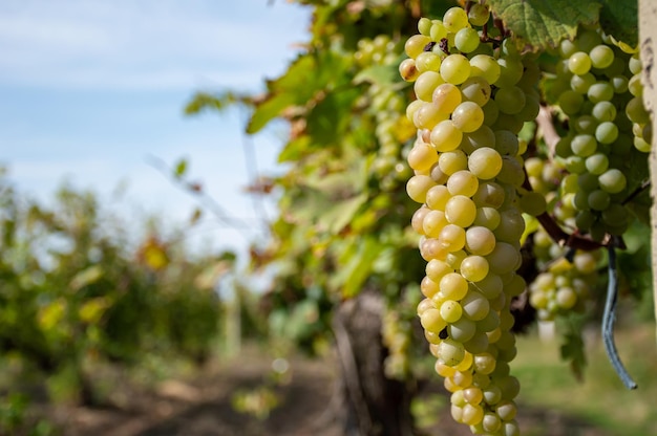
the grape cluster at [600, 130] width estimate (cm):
5.9
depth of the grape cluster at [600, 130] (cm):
62.1
